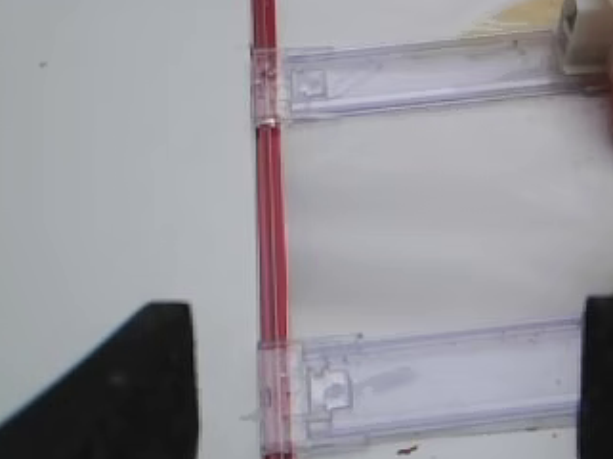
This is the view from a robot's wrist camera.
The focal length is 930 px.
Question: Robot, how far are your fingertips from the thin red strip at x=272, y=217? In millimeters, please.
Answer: ~256 mm.

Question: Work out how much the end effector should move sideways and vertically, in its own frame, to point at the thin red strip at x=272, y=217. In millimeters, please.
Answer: Left by 43 mm; down by 91 mm.

